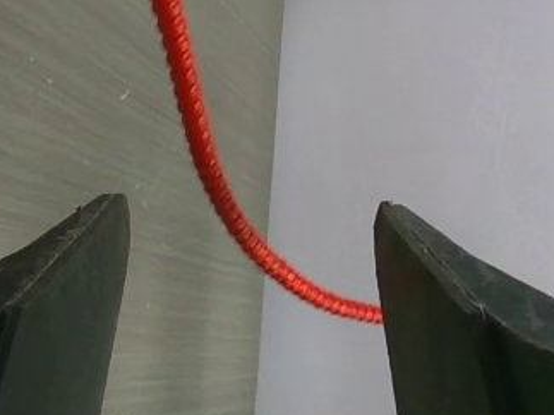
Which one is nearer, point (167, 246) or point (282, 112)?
point (167, 246)

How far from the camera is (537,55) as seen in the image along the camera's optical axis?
794mm

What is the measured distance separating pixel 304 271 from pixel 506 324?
2.502 feet

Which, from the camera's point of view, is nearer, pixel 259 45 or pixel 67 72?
pixel 67 72

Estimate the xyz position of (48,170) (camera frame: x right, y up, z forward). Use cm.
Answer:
(-14.7, 2.4, 42.8)

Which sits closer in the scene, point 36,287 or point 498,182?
point 36,287

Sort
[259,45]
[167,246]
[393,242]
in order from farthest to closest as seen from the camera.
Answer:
[259,45] → [167,246] → [393,242]

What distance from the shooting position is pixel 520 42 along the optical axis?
2.636 feet

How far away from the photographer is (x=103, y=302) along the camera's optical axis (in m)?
0.126

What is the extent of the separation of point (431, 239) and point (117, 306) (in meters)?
0.063

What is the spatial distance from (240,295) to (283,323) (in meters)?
0.128

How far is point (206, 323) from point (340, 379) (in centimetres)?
23.1

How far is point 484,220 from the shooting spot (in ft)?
2.569

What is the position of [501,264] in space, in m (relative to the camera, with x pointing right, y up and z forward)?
(0.251, -0.063, 0.769)

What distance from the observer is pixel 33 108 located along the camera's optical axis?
1.351 ft

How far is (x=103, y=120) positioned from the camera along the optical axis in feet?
1.590

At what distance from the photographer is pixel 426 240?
11.8cm

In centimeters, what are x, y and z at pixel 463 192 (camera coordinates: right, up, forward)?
(21.8, 1.8, 79.5)

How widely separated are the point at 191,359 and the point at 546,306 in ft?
1.817

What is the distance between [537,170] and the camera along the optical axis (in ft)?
2.533

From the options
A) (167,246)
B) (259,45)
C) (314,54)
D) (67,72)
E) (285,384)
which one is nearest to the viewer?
(67,72)

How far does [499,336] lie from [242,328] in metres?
0.667

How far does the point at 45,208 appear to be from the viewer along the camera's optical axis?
425 mm
